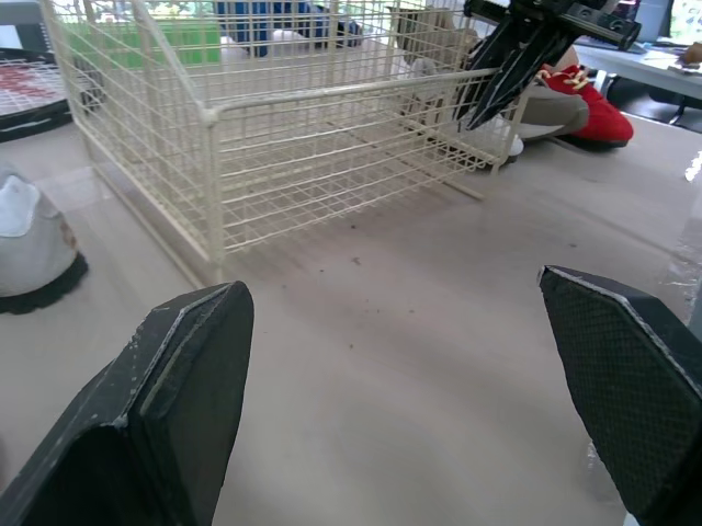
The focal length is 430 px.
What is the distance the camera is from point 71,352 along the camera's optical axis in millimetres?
189

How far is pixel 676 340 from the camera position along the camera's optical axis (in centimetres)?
6.4

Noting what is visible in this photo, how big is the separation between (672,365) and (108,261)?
10.10 inches

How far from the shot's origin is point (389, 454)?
169 millimetres

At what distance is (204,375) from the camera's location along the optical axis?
68mm

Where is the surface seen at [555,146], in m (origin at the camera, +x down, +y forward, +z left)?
(-0.129, 0.491, -0.226)

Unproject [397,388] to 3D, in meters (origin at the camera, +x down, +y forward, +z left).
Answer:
(0.058, 0.196, -0.019)

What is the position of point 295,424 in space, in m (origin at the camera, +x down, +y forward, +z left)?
(0.066, 0.174, 0.024)

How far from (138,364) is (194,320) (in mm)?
12

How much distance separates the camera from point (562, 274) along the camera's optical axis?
91 mm

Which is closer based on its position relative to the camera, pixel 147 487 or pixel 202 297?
pixel 147 487

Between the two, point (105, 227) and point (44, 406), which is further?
point (105, 227)

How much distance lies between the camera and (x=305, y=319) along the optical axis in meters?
0.226

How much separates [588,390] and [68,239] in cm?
24.1

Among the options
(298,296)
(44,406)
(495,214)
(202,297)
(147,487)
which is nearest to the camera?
(147,487)

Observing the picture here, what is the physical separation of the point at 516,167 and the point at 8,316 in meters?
0.412

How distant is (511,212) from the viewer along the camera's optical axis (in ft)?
1.167

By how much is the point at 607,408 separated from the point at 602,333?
0.013 m

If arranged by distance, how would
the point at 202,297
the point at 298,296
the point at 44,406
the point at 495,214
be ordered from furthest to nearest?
the point at 495,214, the point at 298,296, the point at 44,406, the point at 202,297

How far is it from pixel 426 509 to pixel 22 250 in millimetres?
209

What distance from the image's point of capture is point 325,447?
0.550 feet

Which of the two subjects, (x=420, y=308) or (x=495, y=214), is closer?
(x=420, y=308)

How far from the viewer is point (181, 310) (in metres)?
0.073
